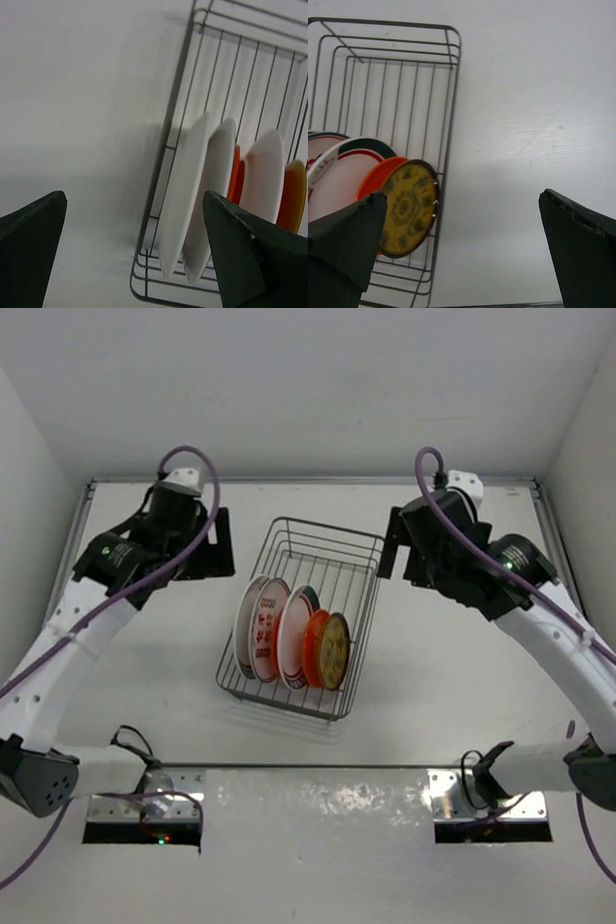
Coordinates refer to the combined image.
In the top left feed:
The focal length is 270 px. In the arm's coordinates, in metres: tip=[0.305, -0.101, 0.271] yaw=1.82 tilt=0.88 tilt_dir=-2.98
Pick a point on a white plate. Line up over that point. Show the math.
White plate: at (186, 191)
Where the gripper would land: (122, 177)
Error right in the picture: about 0.051 m
Error up in the picture: about -0.005 m
Picture right, in the arm's axes = (cos(yaw), sin(yaw)) = (cos(1.82), sin(1.82)) = (-0.247, 0.969)
Picture up, in the arm's axes = (-sin(yaw), cos(yaw)) = (-0.969, -0.247)
Move = error right * picture right + error up * picture up = 0.051 * (-0.247, 0.969) + (-0.005) * (-0.969, -0.247) = (-0.008, 0.051) m
Target = tip + move = (0.305, -0.101) + (-0.008, 0.051) = (0.297, -0.050) m
Distance to move = sqrt((-0.008)^2 + 0.051^2) = 0.052 m
Lined up before the move (within 0.02 m)? 0.052 >= 0.02, so no
